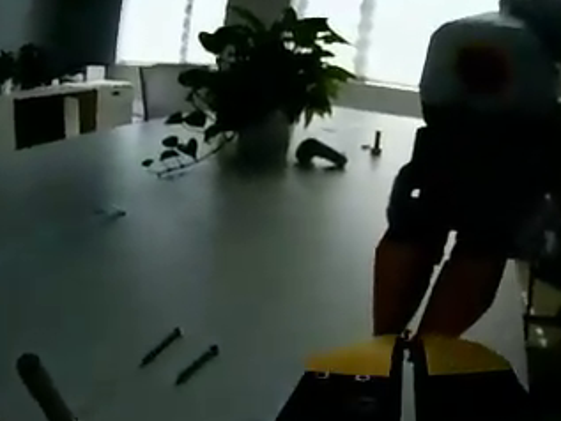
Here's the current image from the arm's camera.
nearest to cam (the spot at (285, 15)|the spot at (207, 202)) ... the spot at (207, 202)
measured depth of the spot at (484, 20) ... 14.8 centimetres
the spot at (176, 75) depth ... 166.0 centimetres
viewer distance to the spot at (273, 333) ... 33.8 centimetres
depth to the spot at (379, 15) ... 217.8 centimetres
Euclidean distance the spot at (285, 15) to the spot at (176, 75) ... 102.2 centimetres
